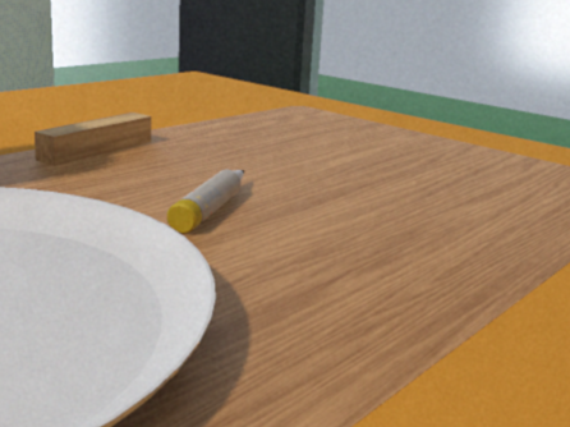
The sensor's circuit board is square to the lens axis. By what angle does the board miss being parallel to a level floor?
70°
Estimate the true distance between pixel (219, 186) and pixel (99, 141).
12.8cm
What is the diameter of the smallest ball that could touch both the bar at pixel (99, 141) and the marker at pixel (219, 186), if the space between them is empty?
10.4cm
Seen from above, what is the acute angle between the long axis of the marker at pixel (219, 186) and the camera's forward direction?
15°
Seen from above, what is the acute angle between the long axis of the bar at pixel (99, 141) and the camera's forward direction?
32°
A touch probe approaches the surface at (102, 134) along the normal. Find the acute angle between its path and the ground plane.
0°
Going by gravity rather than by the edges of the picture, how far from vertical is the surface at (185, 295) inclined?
58°
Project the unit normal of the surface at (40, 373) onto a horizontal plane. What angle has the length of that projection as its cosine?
90°
